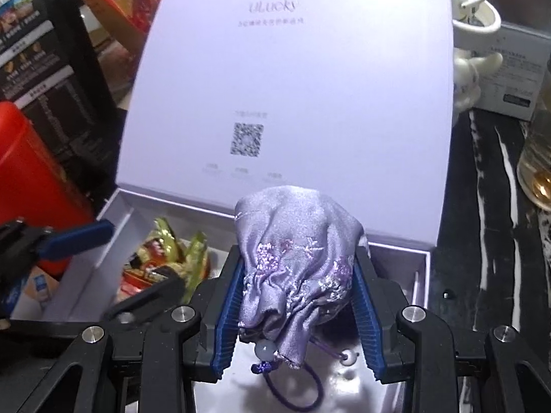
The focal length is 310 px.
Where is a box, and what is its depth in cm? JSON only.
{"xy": [525, 37], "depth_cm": 21.3}
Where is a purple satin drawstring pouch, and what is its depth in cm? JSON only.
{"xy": [298, 240], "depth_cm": 10.4}
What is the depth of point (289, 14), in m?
0.176
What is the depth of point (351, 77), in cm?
16.2
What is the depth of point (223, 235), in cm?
19.7
